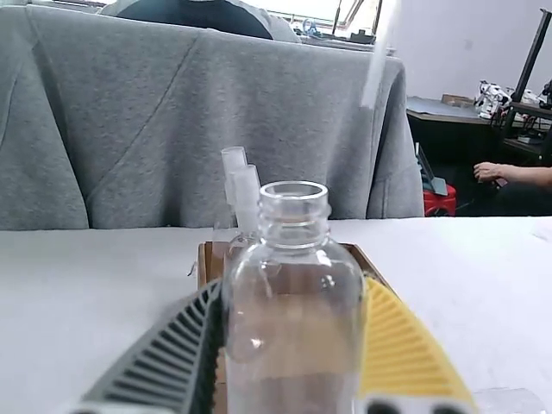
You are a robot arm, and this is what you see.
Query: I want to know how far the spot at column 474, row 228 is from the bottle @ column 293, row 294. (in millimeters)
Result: Estimated: 531 mm.
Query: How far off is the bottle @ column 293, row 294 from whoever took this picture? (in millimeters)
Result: Estimated at 100 mm.
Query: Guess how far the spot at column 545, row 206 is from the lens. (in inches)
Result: Depth: 51.6 in.
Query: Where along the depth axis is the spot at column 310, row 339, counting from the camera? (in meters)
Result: Roughly 0.101 m.
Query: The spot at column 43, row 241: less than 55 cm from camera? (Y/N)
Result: Y.
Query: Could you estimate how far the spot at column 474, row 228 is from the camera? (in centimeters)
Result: Depth: 55.3 cm.
